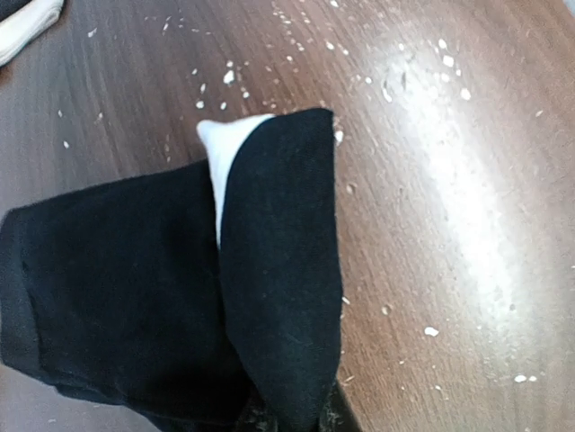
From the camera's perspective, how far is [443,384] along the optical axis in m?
0.09

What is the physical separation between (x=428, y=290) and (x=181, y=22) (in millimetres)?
151

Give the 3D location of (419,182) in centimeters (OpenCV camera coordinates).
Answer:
(4.2, -1.5, 9.7)

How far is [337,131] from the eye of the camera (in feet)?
0.33

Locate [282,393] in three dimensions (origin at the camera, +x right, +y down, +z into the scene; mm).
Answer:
(-3, 42, 68)

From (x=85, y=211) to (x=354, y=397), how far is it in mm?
133

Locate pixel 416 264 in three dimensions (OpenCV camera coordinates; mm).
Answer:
(41, 13, 97)

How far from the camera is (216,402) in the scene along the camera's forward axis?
0.313 feet

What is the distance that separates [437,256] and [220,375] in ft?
0.28

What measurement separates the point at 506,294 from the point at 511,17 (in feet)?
0.40

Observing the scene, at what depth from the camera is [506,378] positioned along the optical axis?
0.09 meters

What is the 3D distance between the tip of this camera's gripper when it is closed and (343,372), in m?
0.02

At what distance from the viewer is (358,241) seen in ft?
0.33

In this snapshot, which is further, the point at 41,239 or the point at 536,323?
the point at 41,239

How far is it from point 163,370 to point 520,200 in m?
0.15

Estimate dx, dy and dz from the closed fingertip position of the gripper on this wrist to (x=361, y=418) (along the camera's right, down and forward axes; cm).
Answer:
(2.4, 2.1, 0.5)

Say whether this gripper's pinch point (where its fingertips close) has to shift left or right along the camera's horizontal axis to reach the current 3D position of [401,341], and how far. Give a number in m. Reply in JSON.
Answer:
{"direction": "right", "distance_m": 0.036}

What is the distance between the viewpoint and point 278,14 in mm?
105

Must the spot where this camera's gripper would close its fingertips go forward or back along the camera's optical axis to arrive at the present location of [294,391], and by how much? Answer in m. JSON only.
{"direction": "back", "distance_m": 0.025}

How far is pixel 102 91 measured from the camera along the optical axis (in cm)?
11.5

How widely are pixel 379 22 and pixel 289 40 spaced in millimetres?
37

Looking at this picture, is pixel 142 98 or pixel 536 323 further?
pixel 142 98

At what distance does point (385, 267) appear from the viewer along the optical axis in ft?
0.32

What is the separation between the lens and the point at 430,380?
9.5cm
